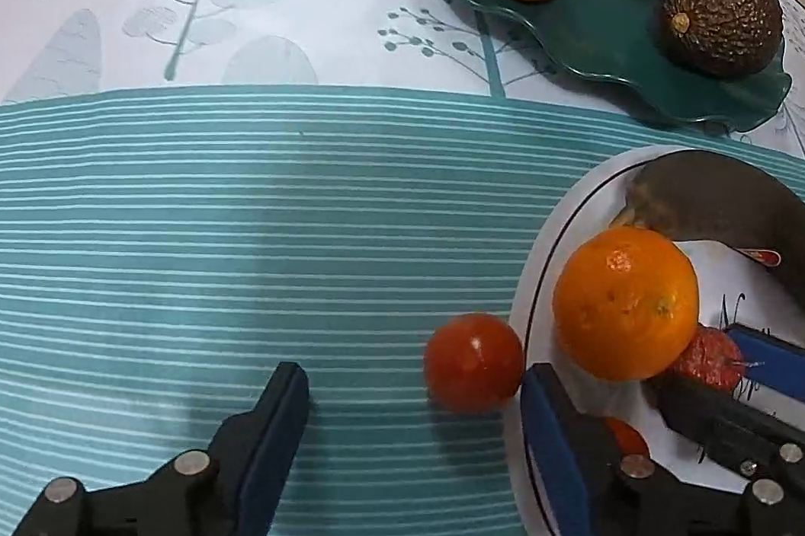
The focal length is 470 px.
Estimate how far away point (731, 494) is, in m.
0.06
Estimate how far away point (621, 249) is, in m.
0.12
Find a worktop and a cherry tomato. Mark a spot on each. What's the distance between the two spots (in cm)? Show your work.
Worktop: pixel (107, 235), depth ≈ 13.2 cm
Cherry tomato: pixel (473, 362), depth ≈ 11.1 cm
Gap in the image plane ≈ 12.0 cm
Depth gap = 13.2 - 11.1 = 2.1 cm
Straight-line distance = √(gap in the image plane² + depth gap²) = √(12.0² + 2.1²) = 12.2 cm
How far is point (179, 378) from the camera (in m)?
0.12
